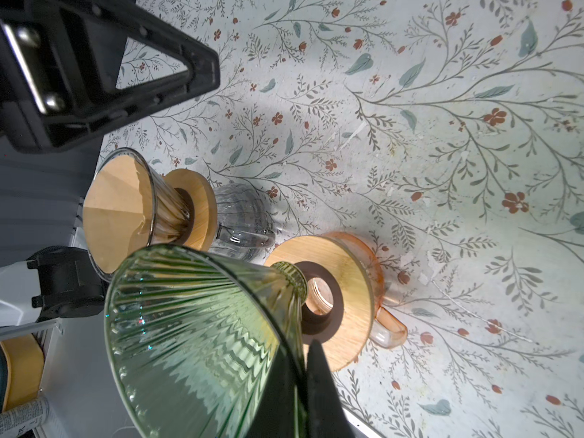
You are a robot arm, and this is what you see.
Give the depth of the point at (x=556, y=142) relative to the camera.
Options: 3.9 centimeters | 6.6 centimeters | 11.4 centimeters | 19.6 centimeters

19.6 centimeters

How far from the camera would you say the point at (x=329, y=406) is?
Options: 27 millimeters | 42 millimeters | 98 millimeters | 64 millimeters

64 millimeters

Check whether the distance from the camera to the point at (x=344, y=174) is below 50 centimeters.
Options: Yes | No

Yes

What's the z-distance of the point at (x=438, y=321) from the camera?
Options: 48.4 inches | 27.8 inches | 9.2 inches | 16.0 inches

9.2 inches

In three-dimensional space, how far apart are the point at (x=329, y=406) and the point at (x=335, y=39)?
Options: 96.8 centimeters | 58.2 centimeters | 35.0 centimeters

35.0 centimeters

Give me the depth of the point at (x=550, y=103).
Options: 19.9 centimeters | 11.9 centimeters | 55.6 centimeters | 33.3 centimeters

19.9 centimeters

